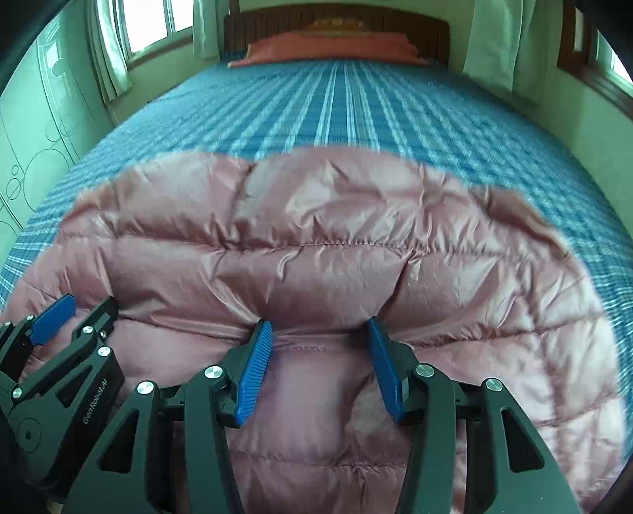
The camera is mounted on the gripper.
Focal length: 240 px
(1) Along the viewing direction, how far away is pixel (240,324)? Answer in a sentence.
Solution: The camera is 10.9 cm from pixel (240,324).
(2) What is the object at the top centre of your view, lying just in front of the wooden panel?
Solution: It is an orange-red pillow with a patterned patch.
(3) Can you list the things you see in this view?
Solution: I see a shiny pink quilted item, black grippers with blue pads, a bed with a blue plaid cover, an orange-red pillow, a wooden headboard, windows, pale curtains and a pale green panel with swirls.
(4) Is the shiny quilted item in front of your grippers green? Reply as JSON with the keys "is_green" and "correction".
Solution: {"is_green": false, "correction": "The shiny quilted item is pink, not green."}
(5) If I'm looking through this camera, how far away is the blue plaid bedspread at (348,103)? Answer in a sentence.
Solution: It's about 35.0 cm away.
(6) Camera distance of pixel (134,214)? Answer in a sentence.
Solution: It's 11.7 cm away.
